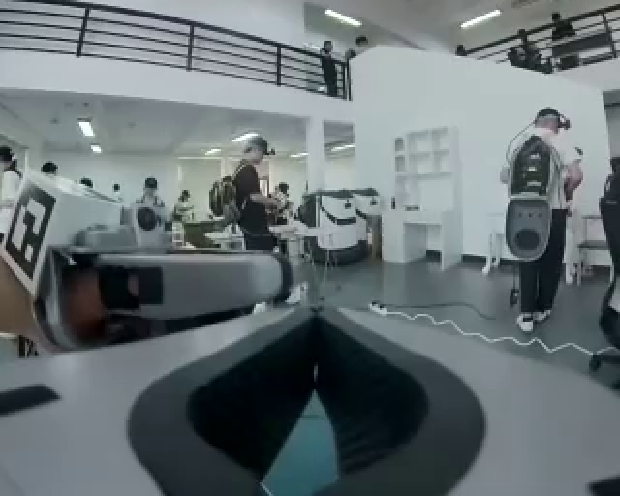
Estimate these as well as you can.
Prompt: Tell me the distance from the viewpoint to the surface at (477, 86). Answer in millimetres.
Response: 3022mm

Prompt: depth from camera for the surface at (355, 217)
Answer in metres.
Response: 4.342m

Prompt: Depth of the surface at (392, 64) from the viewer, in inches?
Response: 155.5in

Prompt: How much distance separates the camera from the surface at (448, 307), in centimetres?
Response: 256.6cm

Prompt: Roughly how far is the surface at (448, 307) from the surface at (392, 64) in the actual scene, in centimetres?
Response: 375.7cm

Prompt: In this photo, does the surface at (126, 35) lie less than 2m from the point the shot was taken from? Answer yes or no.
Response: no

